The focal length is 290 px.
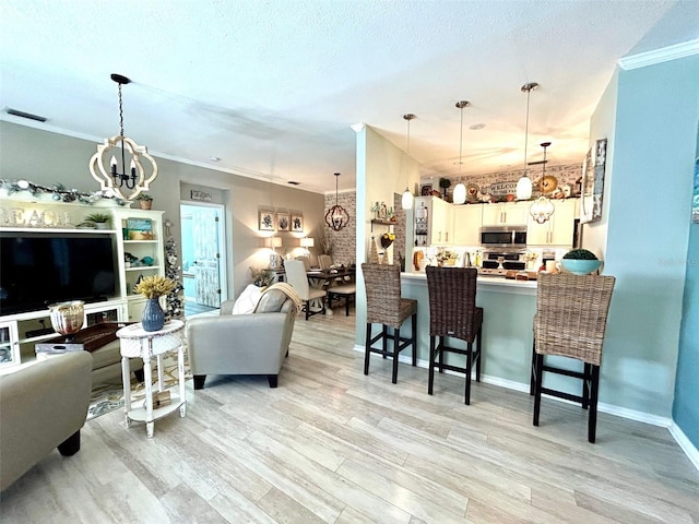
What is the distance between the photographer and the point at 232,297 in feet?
19.1

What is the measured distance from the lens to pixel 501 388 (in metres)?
2.79

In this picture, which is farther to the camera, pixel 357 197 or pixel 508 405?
pixel 357 197

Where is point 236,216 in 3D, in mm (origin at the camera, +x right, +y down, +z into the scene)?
(-2280, -914, 5848)

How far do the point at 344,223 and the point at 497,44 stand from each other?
4581mm

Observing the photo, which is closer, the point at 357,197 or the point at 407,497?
the point at 407,497

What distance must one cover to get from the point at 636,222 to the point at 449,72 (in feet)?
6.07

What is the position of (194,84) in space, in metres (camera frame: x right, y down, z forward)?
(-1.36, -1.56, 2.55)

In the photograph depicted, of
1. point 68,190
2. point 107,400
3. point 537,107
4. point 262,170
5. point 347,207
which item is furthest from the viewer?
point 347,207

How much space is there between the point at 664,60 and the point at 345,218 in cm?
485

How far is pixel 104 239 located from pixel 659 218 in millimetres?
5609

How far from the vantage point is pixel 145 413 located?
217 cm

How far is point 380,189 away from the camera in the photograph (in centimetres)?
384

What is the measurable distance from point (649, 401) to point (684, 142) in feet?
6.30

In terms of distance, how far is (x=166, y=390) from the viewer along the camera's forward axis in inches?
95.3

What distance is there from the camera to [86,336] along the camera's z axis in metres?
2.57

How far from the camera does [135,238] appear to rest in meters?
4.07

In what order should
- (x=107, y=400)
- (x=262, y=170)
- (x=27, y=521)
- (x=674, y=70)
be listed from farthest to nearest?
(x=262, y=170)
(x=107, y=400)
(x=674, y=70)
(x=27, y=521)

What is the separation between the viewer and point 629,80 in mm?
2174

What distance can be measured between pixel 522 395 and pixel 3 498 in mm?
3583

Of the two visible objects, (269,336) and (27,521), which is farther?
(269,336)

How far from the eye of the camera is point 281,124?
3473 mm

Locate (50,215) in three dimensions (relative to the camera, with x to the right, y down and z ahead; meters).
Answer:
(-3.52, -0.55, 3.42)
